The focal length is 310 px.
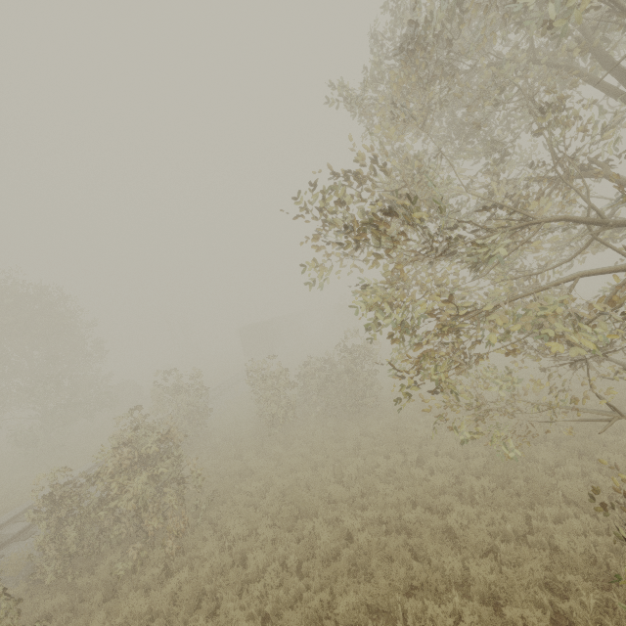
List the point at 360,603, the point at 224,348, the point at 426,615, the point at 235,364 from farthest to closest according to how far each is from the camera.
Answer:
1. the point at 224,348
2. the point at 235,364
3. the point at 360,603
4. the point at 426,615

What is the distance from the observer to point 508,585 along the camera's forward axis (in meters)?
6.23

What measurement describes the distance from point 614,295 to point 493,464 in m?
8.04

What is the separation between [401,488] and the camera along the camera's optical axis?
10391 millimetres

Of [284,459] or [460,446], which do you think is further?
[284,459]

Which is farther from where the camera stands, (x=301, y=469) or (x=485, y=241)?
(x=301, y=469)

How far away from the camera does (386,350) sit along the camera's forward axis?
1280 inches

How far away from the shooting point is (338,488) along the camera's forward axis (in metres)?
10.4

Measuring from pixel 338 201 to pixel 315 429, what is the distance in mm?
13791

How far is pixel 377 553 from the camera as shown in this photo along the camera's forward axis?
24.7ft

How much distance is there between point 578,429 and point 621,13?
41.7 feet

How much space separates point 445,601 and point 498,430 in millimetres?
3573

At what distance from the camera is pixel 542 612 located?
237 inches

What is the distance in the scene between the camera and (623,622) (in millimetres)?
5027

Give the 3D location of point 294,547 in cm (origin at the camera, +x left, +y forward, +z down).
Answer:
(49, 846, 633)

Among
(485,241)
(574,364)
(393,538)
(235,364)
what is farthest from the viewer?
(235,364)

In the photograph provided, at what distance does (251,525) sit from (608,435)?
1183 centimetres

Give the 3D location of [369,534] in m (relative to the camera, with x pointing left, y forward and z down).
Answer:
(-1.51, 8.42, 5.96)

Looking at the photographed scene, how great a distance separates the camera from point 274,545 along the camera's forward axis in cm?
858

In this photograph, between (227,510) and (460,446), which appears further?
(460,446)

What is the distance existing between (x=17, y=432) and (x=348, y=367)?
20517mm

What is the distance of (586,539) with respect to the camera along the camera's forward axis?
274 inches
